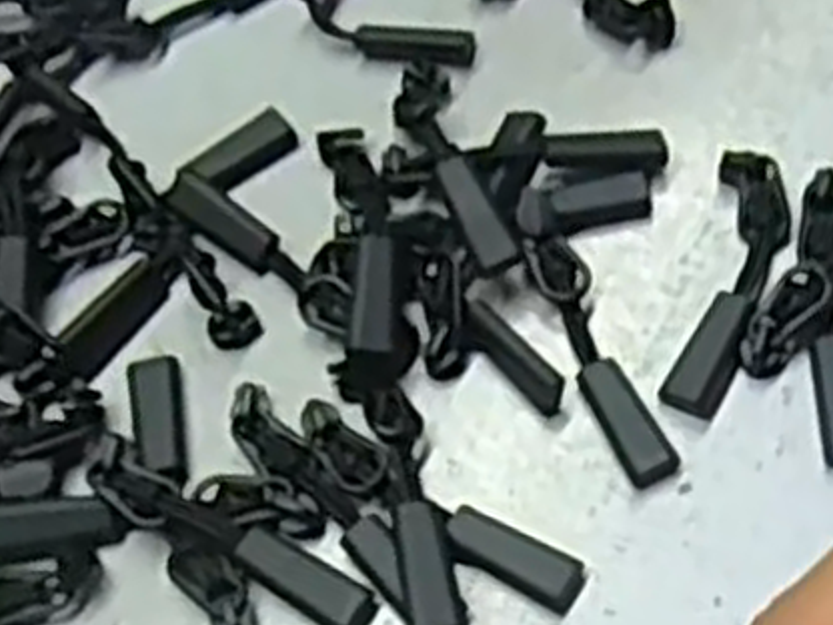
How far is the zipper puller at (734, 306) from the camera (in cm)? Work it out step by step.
Edge pixels: (766, 155), (697, 418)
Actual span ~ 5.0 cm
Span in pixels = sqrt((766 - 697)**2 + (418 - 155)**2) = 272 px
Focal length ~ 1510 px
Depth = focal length * actual span / span in pixels = 1510 * 5.0 / 272 = 27.8 cm
